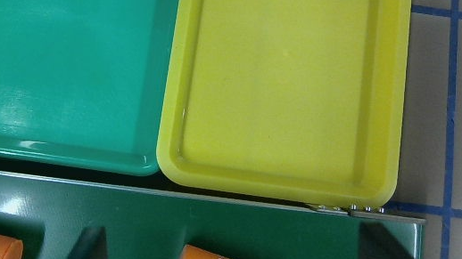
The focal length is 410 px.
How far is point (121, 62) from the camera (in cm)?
47.7
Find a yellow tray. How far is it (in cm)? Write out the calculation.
Location: (283, 104)
Edge pixels: (174, 37), (405, 69)
Apparent span = sqrt((405 - 174)^2 + (69 - 37)^2) = 233 px
Physical span ≈ 25.8 cm
Distance = focal length * physical span / apparent span = 410 * 25.8 / 233 = 45.4 cm
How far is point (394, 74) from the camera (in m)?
0.460
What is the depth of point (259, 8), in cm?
49.2
